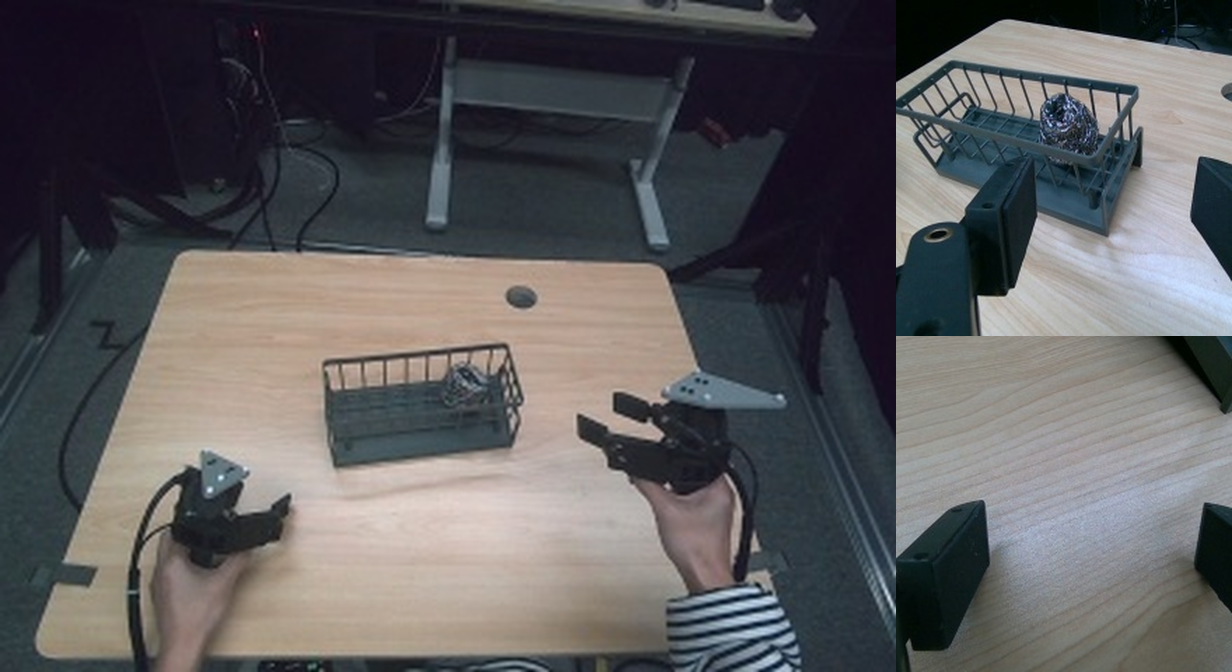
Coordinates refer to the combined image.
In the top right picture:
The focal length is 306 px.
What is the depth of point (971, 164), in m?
0.348
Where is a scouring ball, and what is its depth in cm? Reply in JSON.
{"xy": [1069, 129], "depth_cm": 24.7}
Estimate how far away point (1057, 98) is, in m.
0.263
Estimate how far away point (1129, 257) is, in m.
0.266
